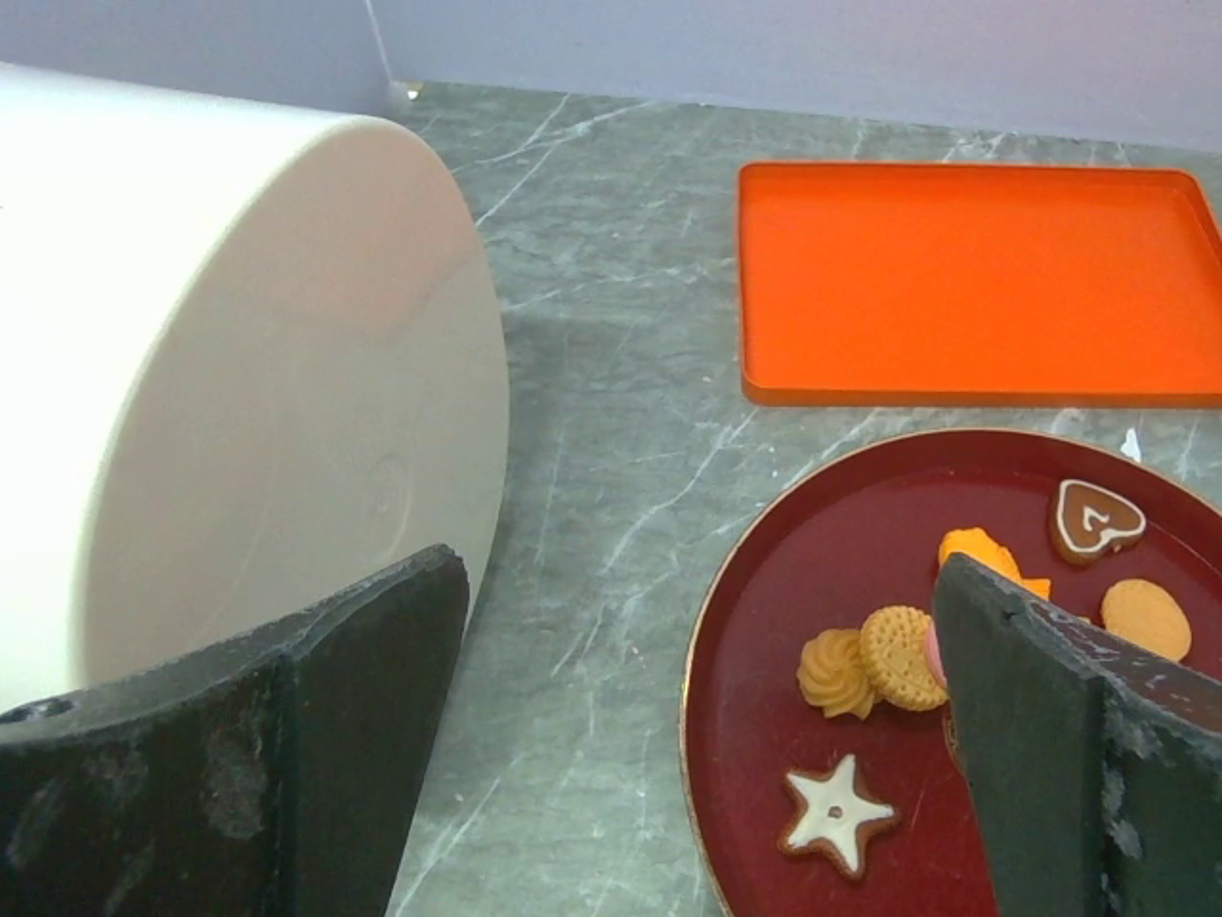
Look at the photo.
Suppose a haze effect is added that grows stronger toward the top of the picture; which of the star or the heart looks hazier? the heart
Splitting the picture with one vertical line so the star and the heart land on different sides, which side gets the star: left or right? left
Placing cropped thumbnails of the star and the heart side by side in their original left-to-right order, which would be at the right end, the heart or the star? the heart
